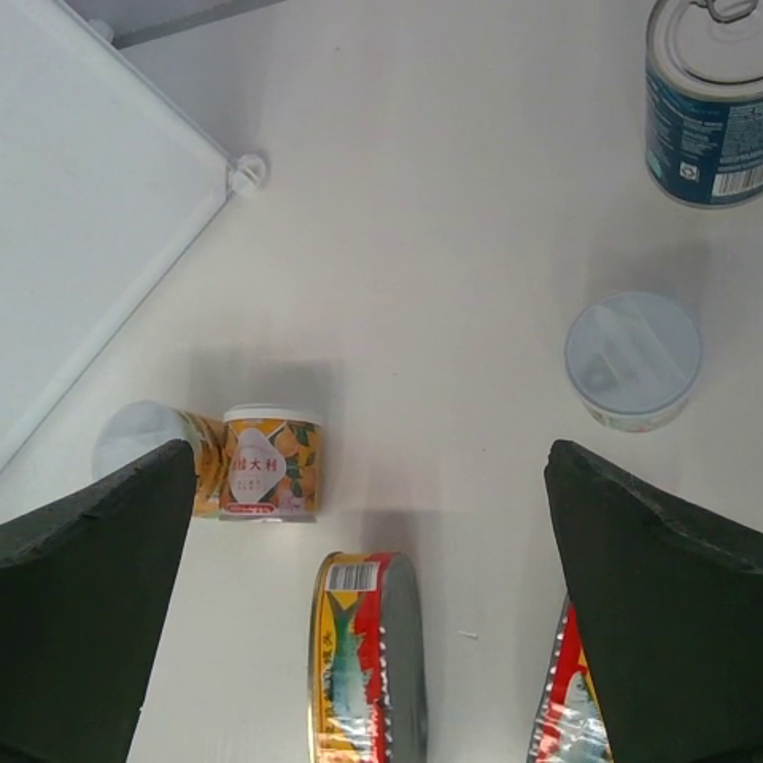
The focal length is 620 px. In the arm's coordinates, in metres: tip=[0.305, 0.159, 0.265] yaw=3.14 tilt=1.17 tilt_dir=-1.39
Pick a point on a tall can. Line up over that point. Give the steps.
Tall can: at (738, 67)
Where the gripper would land: (536, 501)
Error right in the picture ~ 0.122 m
Error up in the picture ~ 0.193 m
Picture right, in the arm's axes = (cos(yaw), sin(yaw)) = (cos(3.14), sin(3.14)) = (-1.000, 0.002)
Picture up, in the arm's axes = (-sin(yaw), cos(yaw)) = (-0.002, -1.000)
Move = error right * picture right + error up * picture up = 0.122 * (-1.000, 0.002) + 0.193 * (-0.002, -1.000) = (-0.122, -0.193) m
New position = tip + move = (0.305, 0.159) + (-0.122, -0.193) = (0.183, -0.034) m
Distance to move = sqrt((-0.122)**2 + (-0.193)**2) = 0.228 m
Lined up before moving (within 0.02 m)? 0.228 >= 0.02, so no
